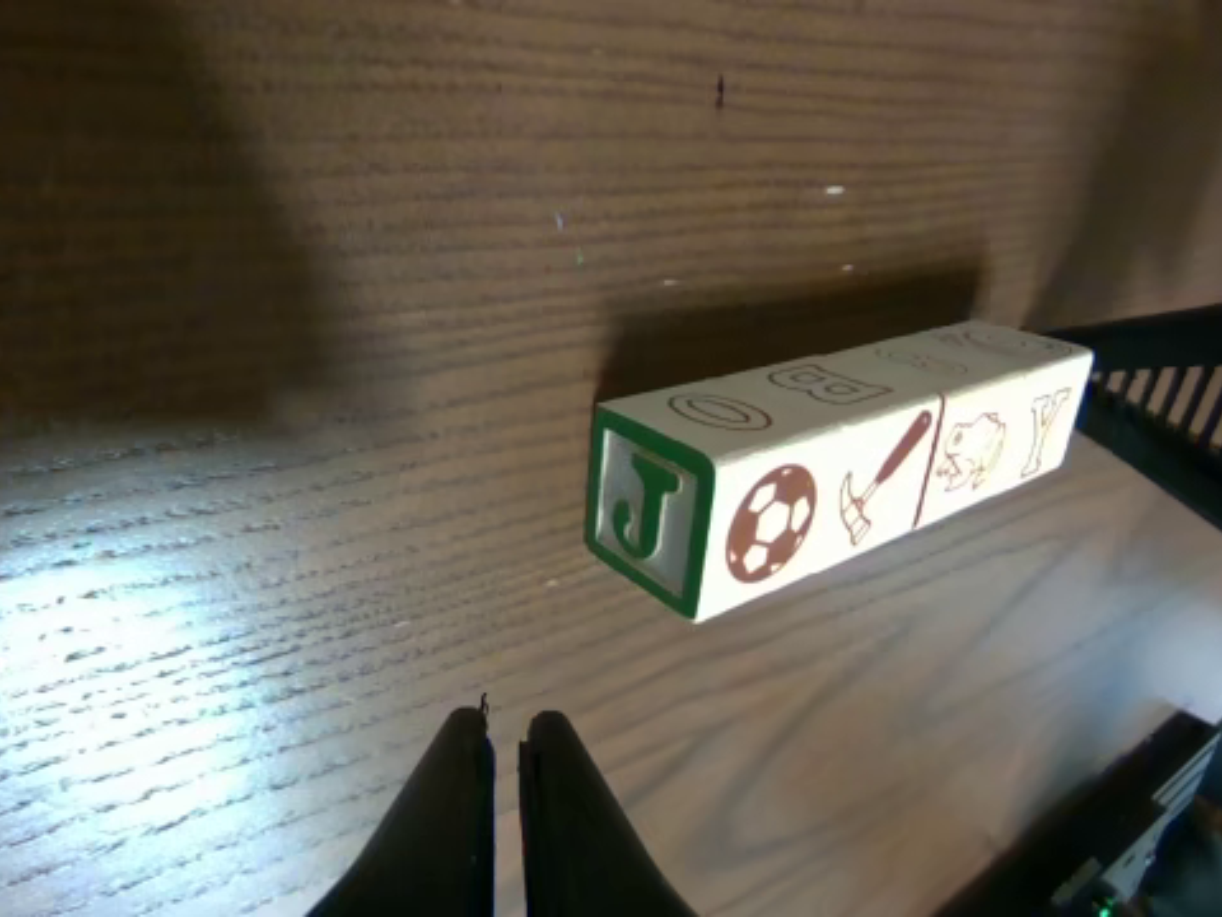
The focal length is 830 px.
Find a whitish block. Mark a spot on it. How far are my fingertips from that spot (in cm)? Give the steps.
Where the fingertips would meet: pixel (498, 753), depth ≈ 9.5 cm
Whitish block: pixel (770, 467), depth ≈ 13.0 cm
Forward = object depth − fingertip depth = 13.0 − 9.5 = 3.5 cm
Right of the fingertips ≈ 4.2 cm
Down from the fingertips ≈ -3.3 cm
Total distance = √(forward² + right² + down²) = √(3.5² + 4.2² + (-3.3)²) = 6.4 cm
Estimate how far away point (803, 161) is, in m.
0.153
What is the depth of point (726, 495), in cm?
12.6
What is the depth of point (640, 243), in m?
0.138
